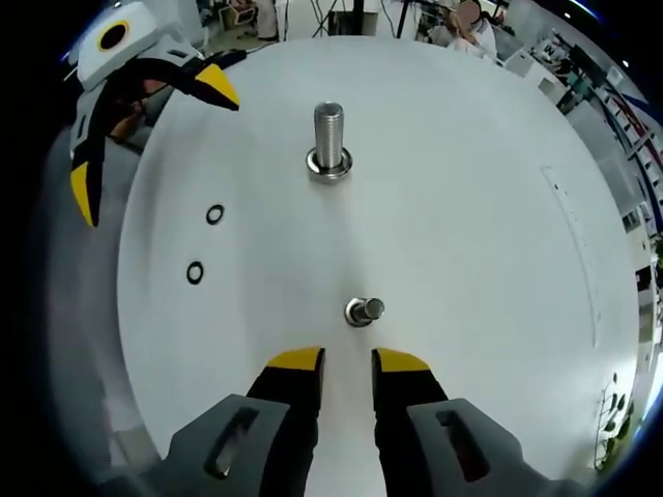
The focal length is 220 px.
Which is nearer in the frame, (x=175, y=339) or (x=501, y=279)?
(x=175, y=339)

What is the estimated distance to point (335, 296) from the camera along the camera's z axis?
14.8cm

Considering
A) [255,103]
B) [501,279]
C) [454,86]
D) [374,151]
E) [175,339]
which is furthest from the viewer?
[454,86]

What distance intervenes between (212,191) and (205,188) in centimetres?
1.0

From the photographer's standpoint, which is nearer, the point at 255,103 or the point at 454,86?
the point at 255,103

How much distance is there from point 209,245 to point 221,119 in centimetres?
17.2

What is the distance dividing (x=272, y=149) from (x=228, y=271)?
121 millimetres

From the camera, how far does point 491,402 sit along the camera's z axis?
12.1cm

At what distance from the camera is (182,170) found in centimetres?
18.1

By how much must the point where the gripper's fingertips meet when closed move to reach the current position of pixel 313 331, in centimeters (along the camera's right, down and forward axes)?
(-2.1, -0.9, 1.5)

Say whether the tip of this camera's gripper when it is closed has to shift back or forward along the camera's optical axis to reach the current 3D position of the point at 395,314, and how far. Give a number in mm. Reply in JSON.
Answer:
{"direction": "forward", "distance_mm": 20}

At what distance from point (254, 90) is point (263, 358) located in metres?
0.319

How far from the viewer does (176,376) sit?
122mm

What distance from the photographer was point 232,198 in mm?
170

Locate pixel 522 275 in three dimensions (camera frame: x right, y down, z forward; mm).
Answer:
(176, 21, 156)

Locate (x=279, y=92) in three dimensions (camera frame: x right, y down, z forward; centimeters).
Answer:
(-7.8, -20.8, 22.1)

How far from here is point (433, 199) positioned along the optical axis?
0.573ft

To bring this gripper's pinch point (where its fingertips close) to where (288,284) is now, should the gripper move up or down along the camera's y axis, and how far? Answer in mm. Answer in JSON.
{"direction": "up", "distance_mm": 40}

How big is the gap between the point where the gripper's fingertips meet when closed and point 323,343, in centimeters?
2.0

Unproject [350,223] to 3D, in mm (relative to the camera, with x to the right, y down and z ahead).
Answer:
(9, -23, 165)

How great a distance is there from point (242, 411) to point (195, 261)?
0.454 ft

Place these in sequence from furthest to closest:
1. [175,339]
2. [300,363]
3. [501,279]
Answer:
[501,279] → [175,339] → [300,363]

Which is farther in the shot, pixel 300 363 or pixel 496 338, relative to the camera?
pixel 496 338

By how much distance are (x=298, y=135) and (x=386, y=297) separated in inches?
6.76

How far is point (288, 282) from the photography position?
5.92 inches

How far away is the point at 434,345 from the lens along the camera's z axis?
139 millimetres

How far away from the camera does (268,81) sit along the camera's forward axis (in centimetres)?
23.3
